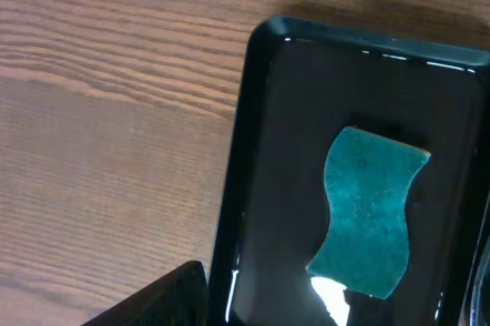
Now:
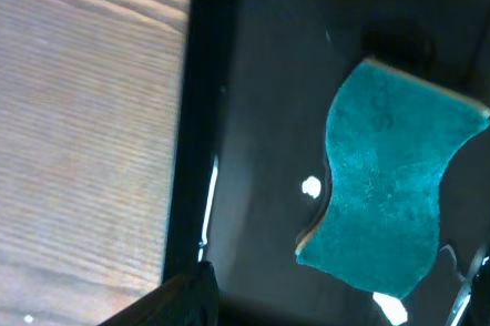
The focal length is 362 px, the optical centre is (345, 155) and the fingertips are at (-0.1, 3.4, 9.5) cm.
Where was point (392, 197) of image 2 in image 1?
[371, 215]
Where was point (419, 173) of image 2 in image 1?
[388, 198]
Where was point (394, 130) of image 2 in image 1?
[367, 168]
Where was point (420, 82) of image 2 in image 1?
[382, 137]
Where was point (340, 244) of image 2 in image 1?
[337, 256]
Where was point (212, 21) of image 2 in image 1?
[250, 109]
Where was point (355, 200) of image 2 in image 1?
[346, 221]
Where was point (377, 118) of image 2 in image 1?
[356, 161]
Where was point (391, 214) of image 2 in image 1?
[372, 228]
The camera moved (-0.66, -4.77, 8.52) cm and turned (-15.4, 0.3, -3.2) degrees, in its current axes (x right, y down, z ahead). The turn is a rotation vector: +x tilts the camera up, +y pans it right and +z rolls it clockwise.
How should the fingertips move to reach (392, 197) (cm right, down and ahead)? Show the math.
Match in image 1: (371, 215)
Lens distortion: small
Corrected for the turn = (371, 215) rotated by (15.4, -0.3, 3.2) degrees = (368, 118)
Parallax in y = 118 - 197 = -79 px
Pixels from centre = 118 - 155 = -37 px
Depth = (focal length * move down - pixels from centre * move ahead) / parallax = (362 * (-4.77) - (-37) * 8.52) / (-79) = (-1726.74 - (-315.24)) / (-79) = -1411.5 / (-79) = 17.9 cm
Right of the camera = (x - centre x) * depth / focal length = (392 - 345) * 17.9 / 362 = 2.3 cm
Down from the camera = (y - centre y) * depth / focal length = (197 - 155) * 17.9 / 362 = 2.1 cm
From the fingertips = (right, down, depth) - fingertips = (2.3, 2.1, 17.9) - (-0.1, 3.4, 9.5) = (2.4, -1.3, 8.4) cm
Would the fingertips close on that exact spot? no
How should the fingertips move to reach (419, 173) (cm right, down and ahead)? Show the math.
Match in image 1: (388, 198)
Lens distortion: small
Corrected for the turn = (388, 198) rotated by (15.4, -0.3, 3.2) degrees = (386, 102)
Parallax in y = 102 - 173 = -71 px
Pixels from centre = 102 - 155 = -53 px
Depth = (focal length * move down - pixels from centre * move ahead) / parallax = (362 * (-4.77) - (-53) * 8.52) / (-71) = (-1726.74 - (-451.56)) / (-71) = -1275.18 / (-71) = 18.0 cm
Right of the camera = (x - centre x) * depth / focal length = (419 - 345) * 18.0 / 362 = 3.7 cm
Down from the camera = (y - centre y) * depth / focal length = (173 - 155) * 18.0 / 362 = 0.9 cm
From the fingertips = (right, down, depth) - fingertips = (3.7, 0.9, 18.0) - (-0.1, 3.4, 9.5) = (3.8, -2.5, 8.5) cm
Would the fingertips close on that exact spot? no
